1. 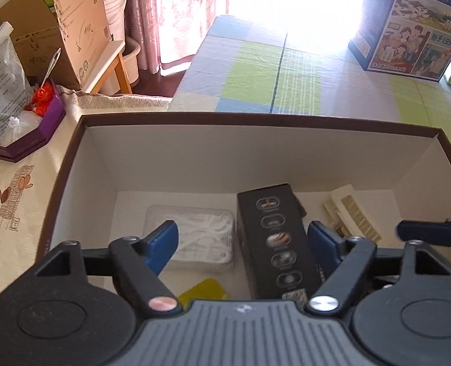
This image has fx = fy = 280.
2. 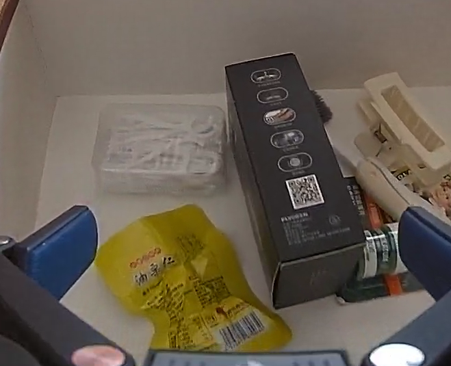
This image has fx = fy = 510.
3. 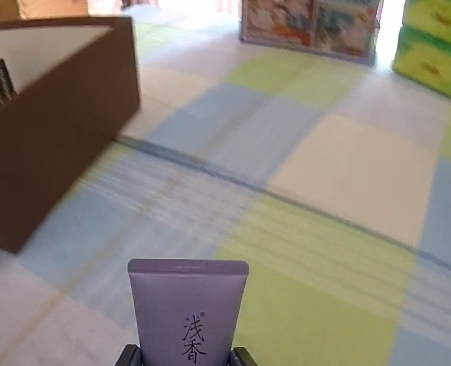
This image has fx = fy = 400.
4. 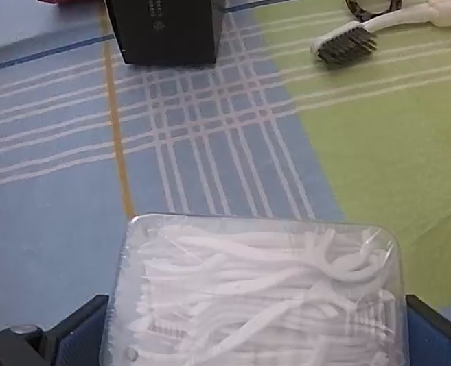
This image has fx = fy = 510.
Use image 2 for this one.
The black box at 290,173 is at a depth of 25 cm.
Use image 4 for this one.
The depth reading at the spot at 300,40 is 24 cm.
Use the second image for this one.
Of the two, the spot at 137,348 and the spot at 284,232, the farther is the spot at 137,348.
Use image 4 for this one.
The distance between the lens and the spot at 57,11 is 26 cm.
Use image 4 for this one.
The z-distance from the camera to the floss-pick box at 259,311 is 13 cm.
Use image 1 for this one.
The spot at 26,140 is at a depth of 63 cm.
